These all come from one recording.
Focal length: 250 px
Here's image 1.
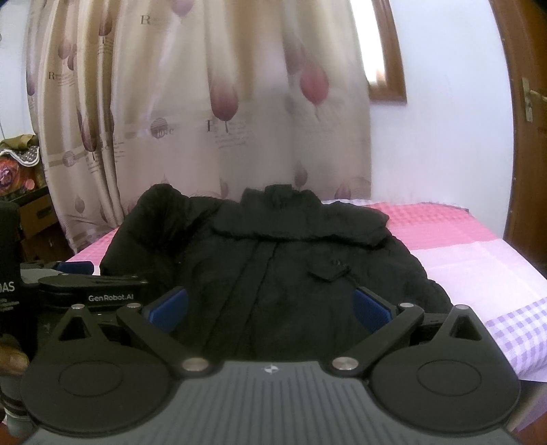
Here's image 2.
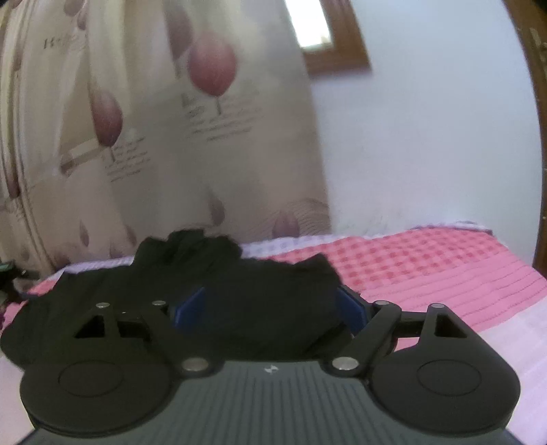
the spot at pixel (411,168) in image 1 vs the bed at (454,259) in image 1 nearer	bed at (454,259) in image 1
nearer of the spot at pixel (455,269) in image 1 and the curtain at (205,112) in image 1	spot at pixel (455,269) in image 1
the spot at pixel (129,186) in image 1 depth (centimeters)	84.0
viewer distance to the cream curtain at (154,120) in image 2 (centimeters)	45.1
